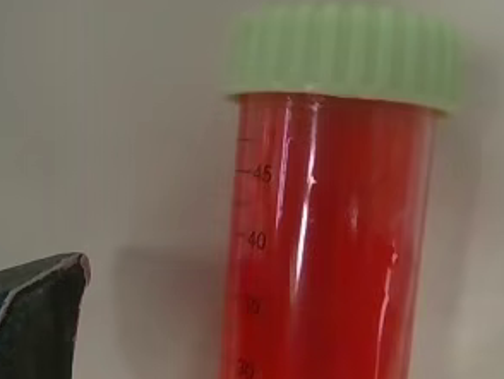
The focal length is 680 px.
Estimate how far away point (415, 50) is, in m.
0.10
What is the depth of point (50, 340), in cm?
8.4
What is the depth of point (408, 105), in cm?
10.3
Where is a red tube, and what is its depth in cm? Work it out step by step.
Position in the image: (321, 342)
Endpoints: (224, 305), (411, 313)
Size in pixels = sqrt((411 - 224)**2 + (313 - 305)**2) = 187 px
Real size ~ 3.1 cm
Distance = focal length * real size / size in pixels = 680 * 3.1 / 187 = 11.3 cm
